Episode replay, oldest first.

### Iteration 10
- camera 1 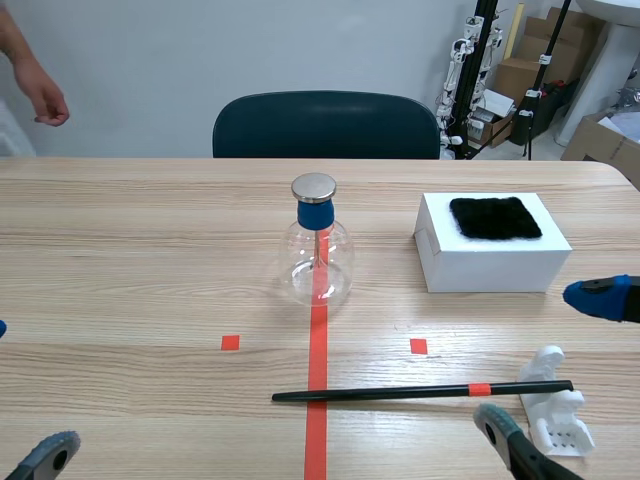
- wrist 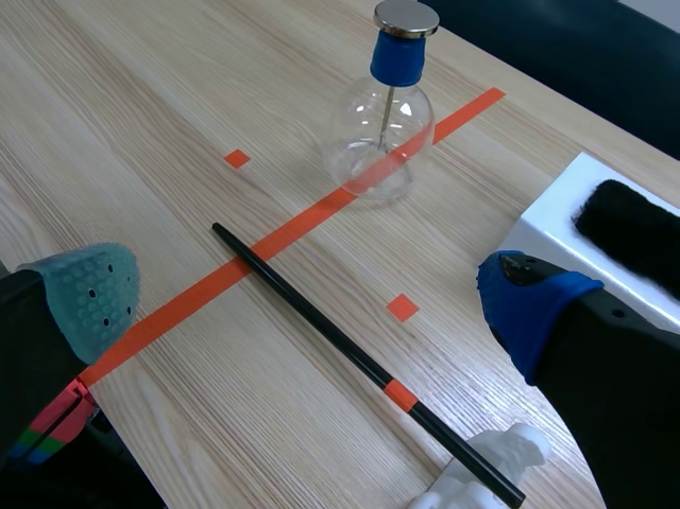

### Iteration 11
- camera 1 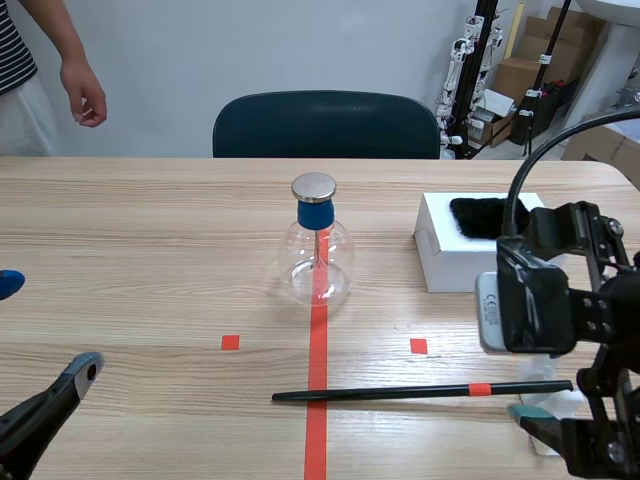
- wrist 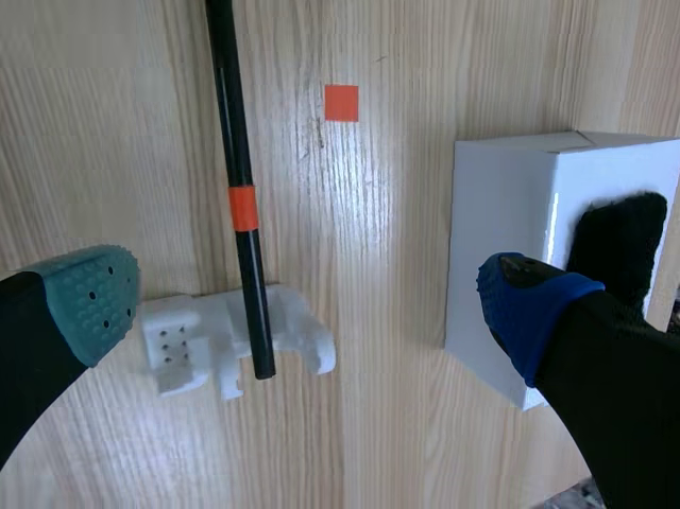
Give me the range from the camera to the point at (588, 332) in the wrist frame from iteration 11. roughly 0.074 m
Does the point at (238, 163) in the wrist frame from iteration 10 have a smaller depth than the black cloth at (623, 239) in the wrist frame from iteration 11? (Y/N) N

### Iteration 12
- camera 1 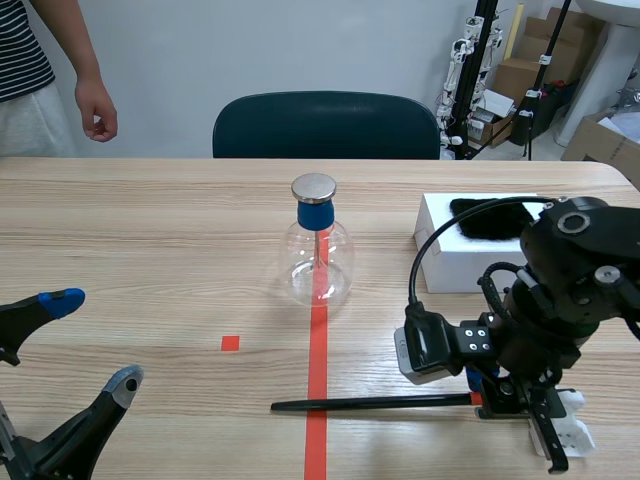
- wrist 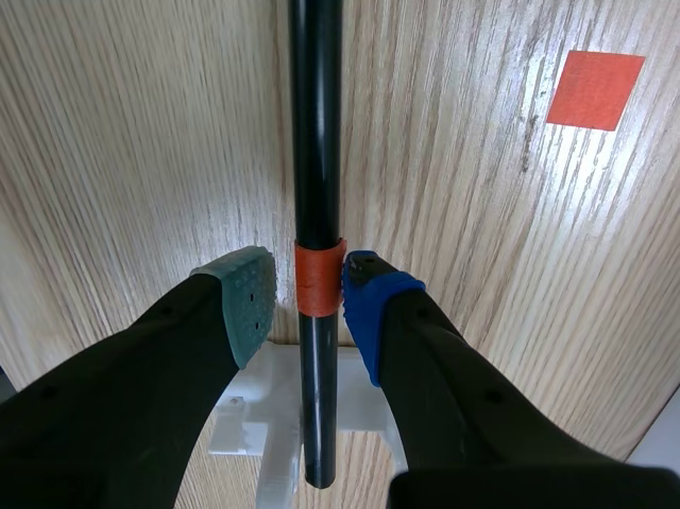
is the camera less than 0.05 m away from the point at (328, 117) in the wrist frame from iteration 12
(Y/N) N
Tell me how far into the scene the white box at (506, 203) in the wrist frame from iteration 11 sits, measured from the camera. roughly 0.228 m
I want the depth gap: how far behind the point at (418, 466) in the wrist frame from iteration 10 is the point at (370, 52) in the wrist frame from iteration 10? roughly 0.256 m
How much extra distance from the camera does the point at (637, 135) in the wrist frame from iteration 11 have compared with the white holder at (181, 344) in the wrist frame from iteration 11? roughly 0.035 m
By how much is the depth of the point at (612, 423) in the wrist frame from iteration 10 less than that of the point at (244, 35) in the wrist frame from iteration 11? 0.125 m
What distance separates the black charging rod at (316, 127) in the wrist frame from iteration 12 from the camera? roughly 0.085 m
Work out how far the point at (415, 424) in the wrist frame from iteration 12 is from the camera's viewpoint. roughly 0.072 m
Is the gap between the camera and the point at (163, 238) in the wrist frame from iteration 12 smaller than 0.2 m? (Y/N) Y
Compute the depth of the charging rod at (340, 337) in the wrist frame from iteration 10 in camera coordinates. roughly 0.298 m
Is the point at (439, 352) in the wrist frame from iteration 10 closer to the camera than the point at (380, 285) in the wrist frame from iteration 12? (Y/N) N
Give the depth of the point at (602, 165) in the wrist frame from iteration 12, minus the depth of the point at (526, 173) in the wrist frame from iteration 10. -0.317 m
